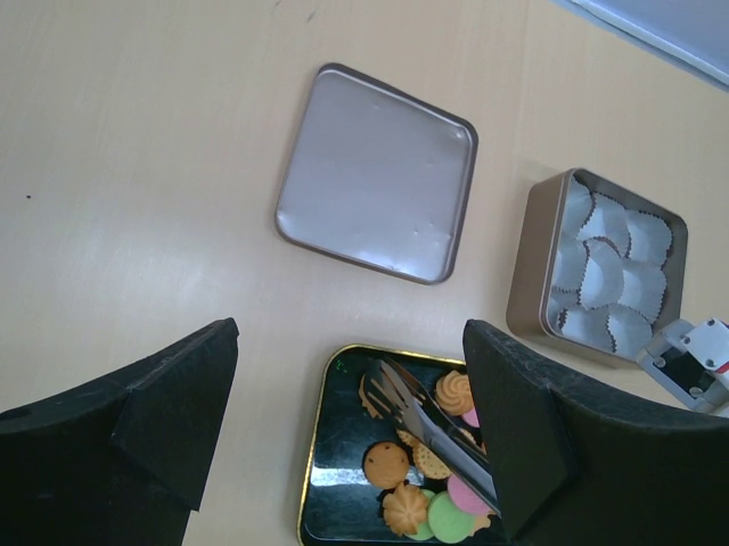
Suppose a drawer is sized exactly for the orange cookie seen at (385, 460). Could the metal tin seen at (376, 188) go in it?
no
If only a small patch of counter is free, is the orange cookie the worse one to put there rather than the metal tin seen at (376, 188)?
no
